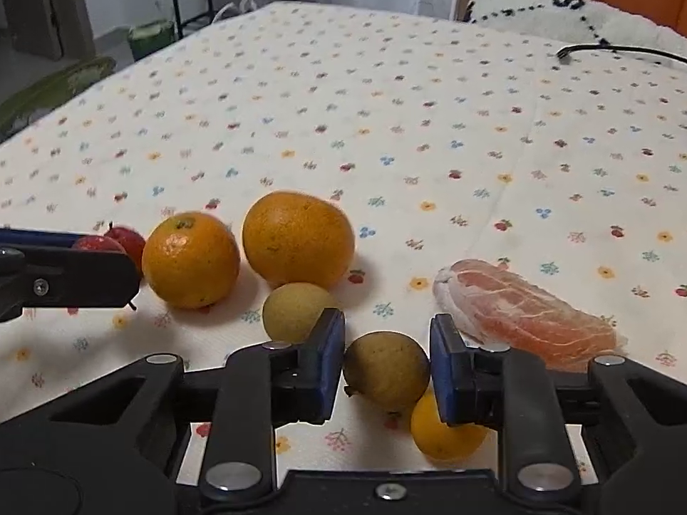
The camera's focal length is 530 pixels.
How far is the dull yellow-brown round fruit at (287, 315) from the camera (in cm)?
18.9
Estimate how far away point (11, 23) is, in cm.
255.3
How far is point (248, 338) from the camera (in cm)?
19.2
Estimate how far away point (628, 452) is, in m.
0.062
